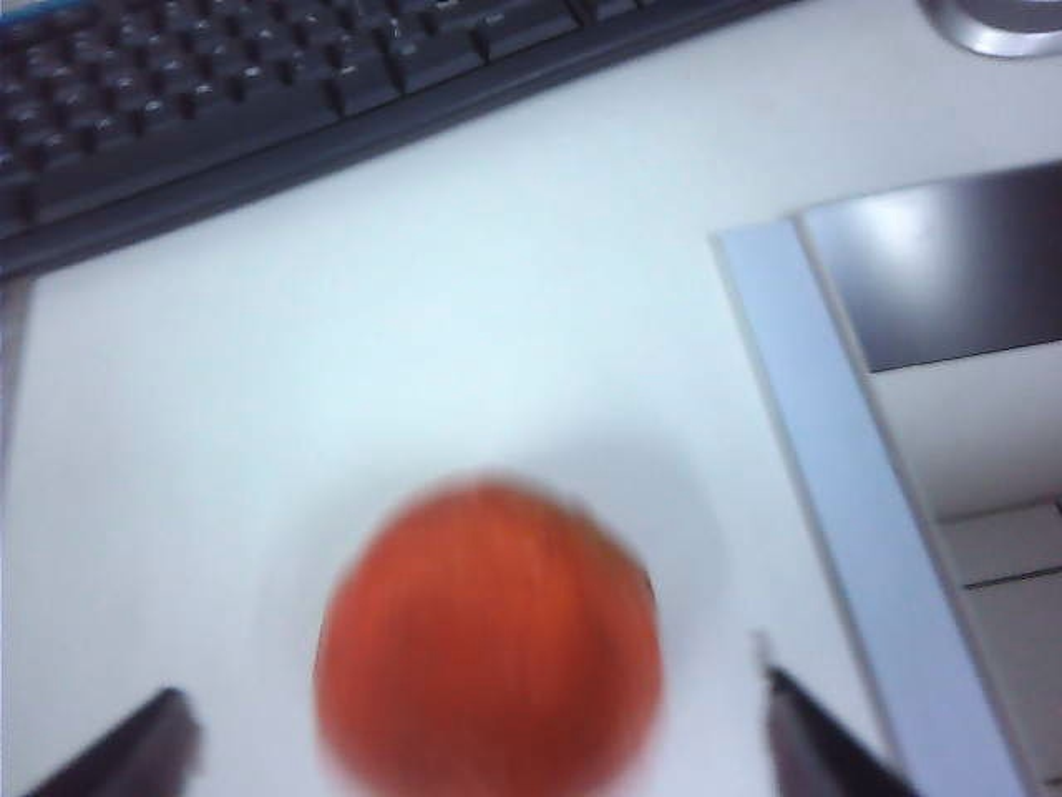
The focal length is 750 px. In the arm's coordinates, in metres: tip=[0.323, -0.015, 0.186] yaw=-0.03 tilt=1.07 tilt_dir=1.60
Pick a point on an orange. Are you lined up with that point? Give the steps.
Orange: pixel (490, 631)
Going straight down, the gripper lands at: (518, 754)
Gap right in the image ≈ -0.006 m
Gap up in the image ≈ 0.021 m
Image right, in the arm's axes = (cos(yaw), sin(yaw)) = (cos(-0.03), sin(-0.03)) = (1.000, -0.030)
Image up, in the arm's axes = (-sin(yaw), cos(yaw)) = (0.030, 1.000)
Move = gap right × image right + gap up × image up = -0.006 × (1.000, -0.030) + 0.021 × (0.030, 1.000) = (-0.005, 0.021) m
Target = tip + move = (0.323, -0.015) + (-0.005, 0.021) = (0.318, 0.006) m
Length of the move = √((-0.005)² + 0.021²) = 0.022 m
Lined up (within 0.02 m)? 0.022 ≥ 0.02, so no
